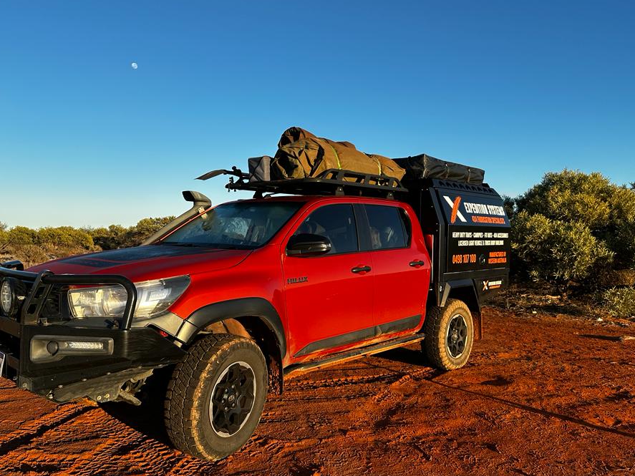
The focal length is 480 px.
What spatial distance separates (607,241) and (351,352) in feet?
30.2

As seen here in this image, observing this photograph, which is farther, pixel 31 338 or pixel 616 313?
pixel 616 313

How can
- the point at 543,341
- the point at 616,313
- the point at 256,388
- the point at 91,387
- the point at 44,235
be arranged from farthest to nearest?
1. the point at 44,235
2. the point at 616,313
3. the point at 543,341
4. the point at 256,388
5. the point at 91,387

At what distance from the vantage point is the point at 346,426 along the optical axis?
395 cm

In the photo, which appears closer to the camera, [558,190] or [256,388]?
[256,388]

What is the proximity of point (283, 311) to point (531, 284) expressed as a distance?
9.89 meters

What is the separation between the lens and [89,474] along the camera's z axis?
3.07 m

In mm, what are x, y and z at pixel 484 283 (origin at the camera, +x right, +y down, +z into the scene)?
(2218, 611, 6344)

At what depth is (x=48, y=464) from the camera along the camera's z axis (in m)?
3.18

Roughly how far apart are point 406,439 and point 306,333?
1144 mm

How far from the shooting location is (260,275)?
365 cm

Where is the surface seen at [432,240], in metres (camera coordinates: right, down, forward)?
(1.33, 0.03, 5.57)

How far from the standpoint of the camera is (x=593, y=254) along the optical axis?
1042 cm

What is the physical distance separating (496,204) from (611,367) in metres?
2.53

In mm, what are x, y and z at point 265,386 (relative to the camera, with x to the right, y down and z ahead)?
(-391, 1112, 3571)

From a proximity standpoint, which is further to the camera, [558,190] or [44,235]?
[44,235]

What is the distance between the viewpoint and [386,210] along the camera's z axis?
518cm

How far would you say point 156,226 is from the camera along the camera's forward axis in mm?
23494

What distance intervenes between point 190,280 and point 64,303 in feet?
2.58

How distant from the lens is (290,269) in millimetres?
3886

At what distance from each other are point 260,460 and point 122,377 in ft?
3.71

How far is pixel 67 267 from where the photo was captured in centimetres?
344

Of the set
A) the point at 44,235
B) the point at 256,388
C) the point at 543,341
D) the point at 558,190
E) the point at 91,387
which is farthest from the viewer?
the point at 44,235
